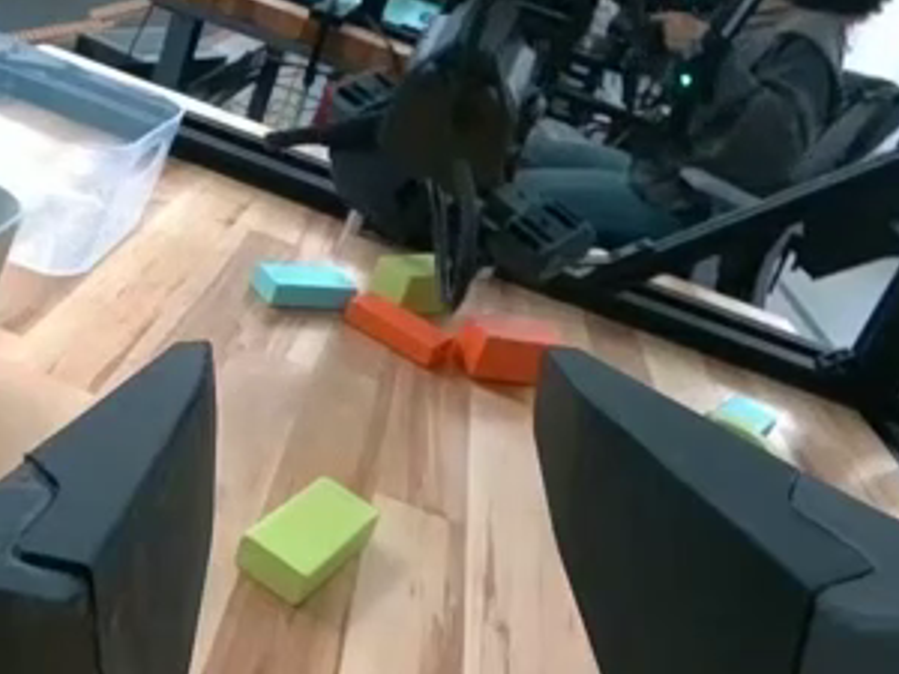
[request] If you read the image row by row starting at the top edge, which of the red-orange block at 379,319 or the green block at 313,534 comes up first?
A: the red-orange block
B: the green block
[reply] A
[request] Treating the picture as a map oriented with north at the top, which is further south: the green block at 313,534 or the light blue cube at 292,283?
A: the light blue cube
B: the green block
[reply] B
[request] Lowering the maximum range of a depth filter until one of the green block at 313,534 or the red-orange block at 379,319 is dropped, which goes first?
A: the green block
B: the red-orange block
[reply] B
